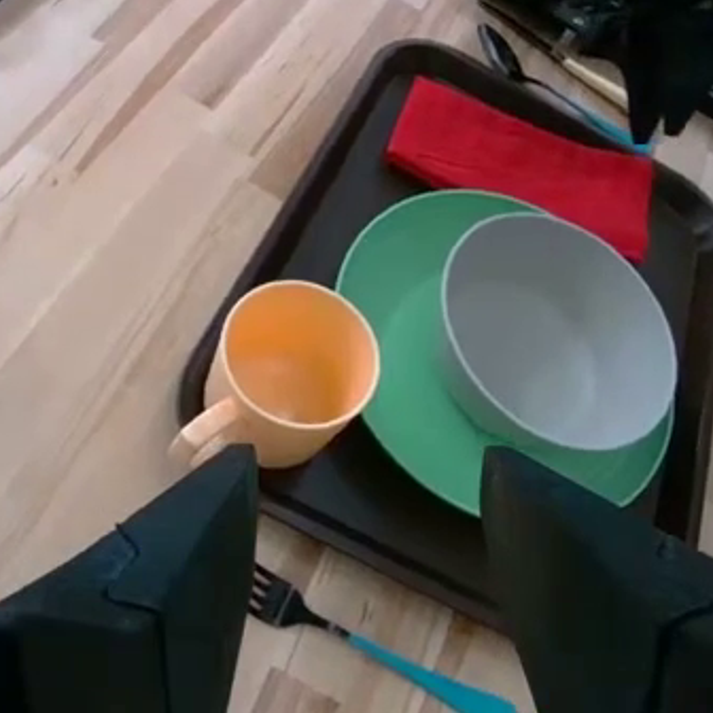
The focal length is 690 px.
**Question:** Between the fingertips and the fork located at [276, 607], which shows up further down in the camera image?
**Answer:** The fork located at [276, 607]

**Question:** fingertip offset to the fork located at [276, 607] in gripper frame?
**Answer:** 3.3 cm to the left, 20.9 cm down, 22.2 cm forward

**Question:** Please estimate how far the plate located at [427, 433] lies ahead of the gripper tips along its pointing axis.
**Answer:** Roughly 32.0 cm

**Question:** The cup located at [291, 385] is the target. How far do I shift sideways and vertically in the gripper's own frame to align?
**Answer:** 2.7 cm to the left, 10.8 cm down

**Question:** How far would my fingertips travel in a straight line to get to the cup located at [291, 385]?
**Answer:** Roughly 32.9 cm

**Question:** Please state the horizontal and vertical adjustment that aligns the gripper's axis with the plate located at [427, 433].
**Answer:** 6.3 cm to the right, 14.6 cm down

